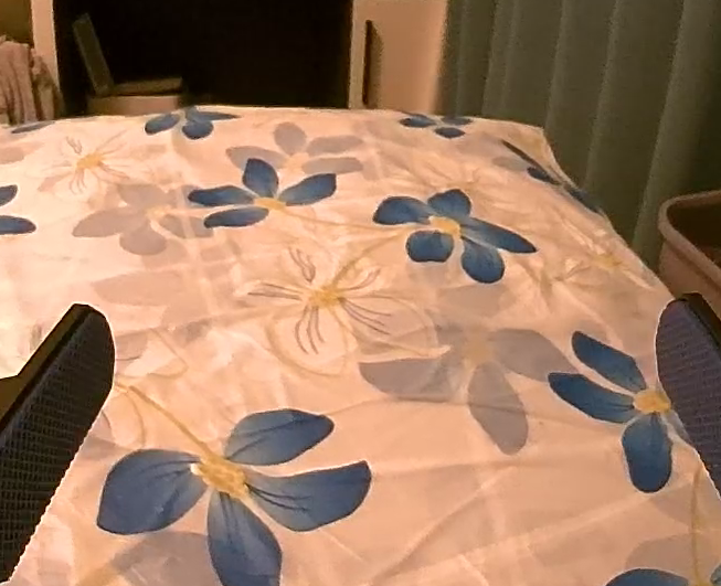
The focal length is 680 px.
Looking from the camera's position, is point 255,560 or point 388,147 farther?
point 388,147

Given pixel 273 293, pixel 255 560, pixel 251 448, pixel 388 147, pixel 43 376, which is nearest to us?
pixel 43 376

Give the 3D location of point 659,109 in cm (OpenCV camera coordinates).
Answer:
(39.6, -22.7, 80.0)

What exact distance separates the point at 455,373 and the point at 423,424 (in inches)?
1.37

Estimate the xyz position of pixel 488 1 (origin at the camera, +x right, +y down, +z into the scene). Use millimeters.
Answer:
(249, -554, 1187)

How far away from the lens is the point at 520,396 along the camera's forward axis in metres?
0.300

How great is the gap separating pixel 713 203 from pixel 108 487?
454 millimetres

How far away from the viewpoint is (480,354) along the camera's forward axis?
0.319 m

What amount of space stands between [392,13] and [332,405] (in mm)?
1260

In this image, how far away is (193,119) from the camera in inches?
21.44

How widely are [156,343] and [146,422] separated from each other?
4.9 centimetres

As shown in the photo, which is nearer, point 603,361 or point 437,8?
point 603,361

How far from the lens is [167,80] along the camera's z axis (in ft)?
5.288

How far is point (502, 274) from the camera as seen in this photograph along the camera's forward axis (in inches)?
14.93

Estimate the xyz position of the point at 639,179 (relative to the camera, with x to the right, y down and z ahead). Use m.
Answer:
(0.387, -0.144, 0.866)

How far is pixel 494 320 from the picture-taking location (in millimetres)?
340

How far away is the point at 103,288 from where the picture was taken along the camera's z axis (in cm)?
34.2

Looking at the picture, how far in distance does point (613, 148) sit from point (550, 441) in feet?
2.369

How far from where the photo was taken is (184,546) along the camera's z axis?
0.224m

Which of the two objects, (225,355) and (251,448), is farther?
(225,355)

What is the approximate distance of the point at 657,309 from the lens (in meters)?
0.385

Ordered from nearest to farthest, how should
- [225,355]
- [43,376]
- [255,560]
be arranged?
[43,376] → [255,560] → [225,355]

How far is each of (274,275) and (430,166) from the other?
0.614ft
